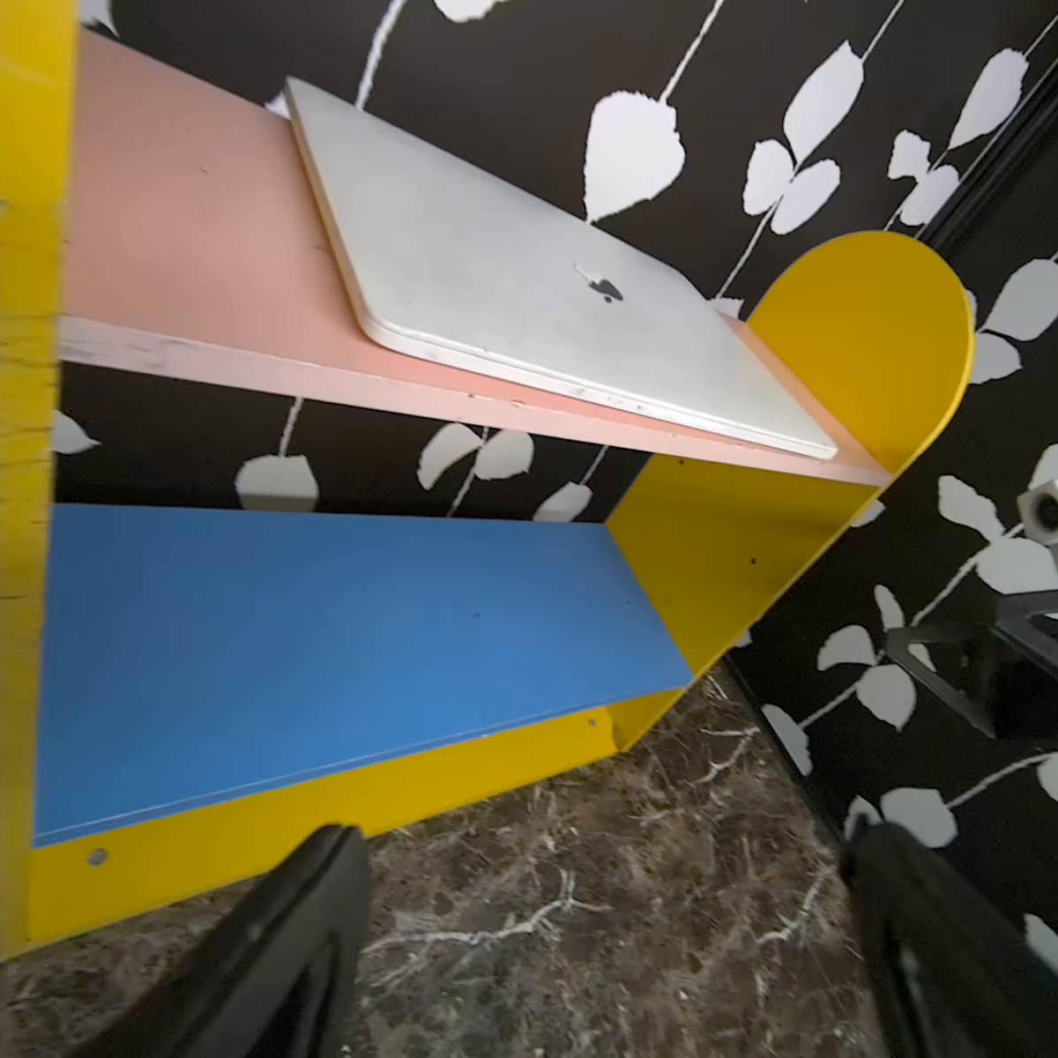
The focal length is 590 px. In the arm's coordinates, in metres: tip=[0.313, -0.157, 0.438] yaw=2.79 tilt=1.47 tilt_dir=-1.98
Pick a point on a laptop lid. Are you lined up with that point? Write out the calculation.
Laptop lid: pixel (508, 275)
Spot straight below the gripper: below the image
Error right in the image ≈ -0.053 m
Error up in the image ≈ 0.232 m
Image right, in the arm's axes = (cos(yaw), sin(yaw)) = (cos(2.79), sin(2.79)) = (-0.939, 0.344)
Image up, in the arm's axes = (-sin(yaw), cos(yaw)) = (-0.344, -0.939)
Move = error right × image right + error up × image up = -0.053 × (-0.939, 0.344) + 0.232 × (-0.344, -0.939) = (-0.030, -0.236) m
New position = tip + move = (0.313, -0.157) + (-0.030, -0.236) = (0.283, -0.393) m
Length of the move = √((-0.030)² + (-0.236)²) = 0.238 m
Lined up (within 0.02 m)? 0.238 ≥ 0.02, so no
